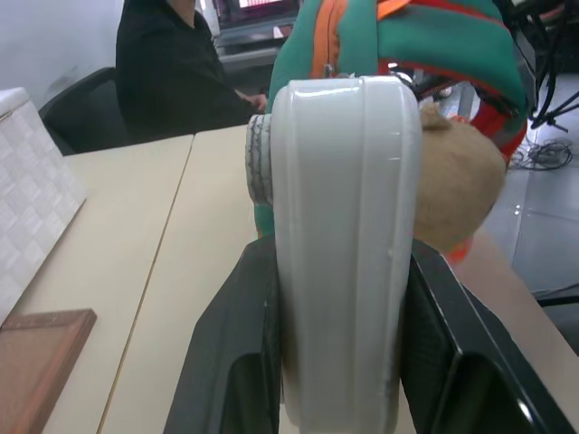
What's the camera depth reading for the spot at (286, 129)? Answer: around 6.5 centimetres
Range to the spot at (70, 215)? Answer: around 51.1 centimetres
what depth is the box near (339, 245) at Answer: around 6.5 centimetres
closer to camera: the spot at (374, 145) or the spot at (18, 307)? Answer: the spot at (374, 145)
